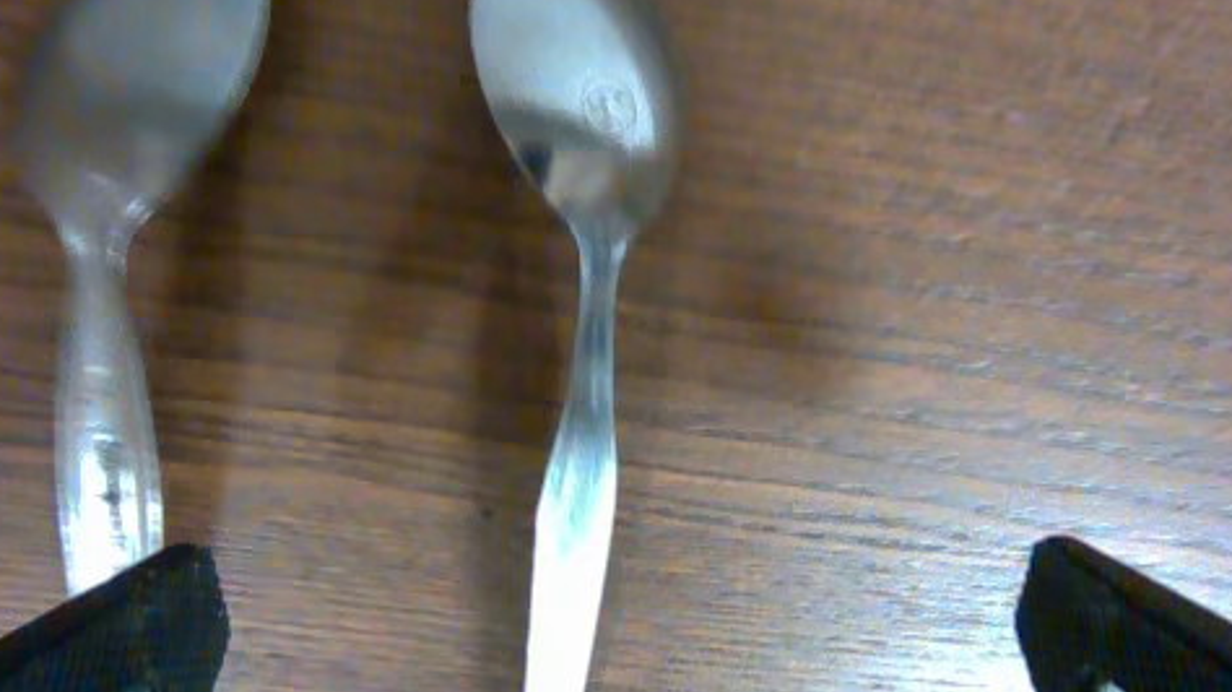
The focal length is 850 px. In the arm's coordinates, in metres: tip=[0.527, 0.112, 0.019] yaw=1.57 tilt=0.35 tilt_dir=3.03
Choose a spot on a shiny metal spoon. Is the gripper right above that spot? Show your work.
Shiny metal spoon: at (139, 79)
Going straight down, the gripper lands at: (616, 524)
Error right in the image ~ -0.055 m
Error up in the image ~ 0.056 m
Image right, in the arm's axes = (cos(yaw), sin(yaw)) = (cos(1.57), sin(1.57)) = (0.001, 1.000)
Image up, in the arm's axes = (-sin(yaw), cos(yaw)) = (-1.000, 0.001)
Move = error right * image right + error up * image up = -0.055 * (0.001, 1.000) + 0.056 * (-1.000, 0.001) = (-0.056, -0.055) m
Target = tip + move = (0.527, 0.112) + (-0.056, -0.055) = (0.471, 0.057) m
Length of the move = sqrt((-0.056)**2 + (-0.055)**2) = 0.078 m
Lined up (within 0.02 m)? 0.078 >= 0.02, so no
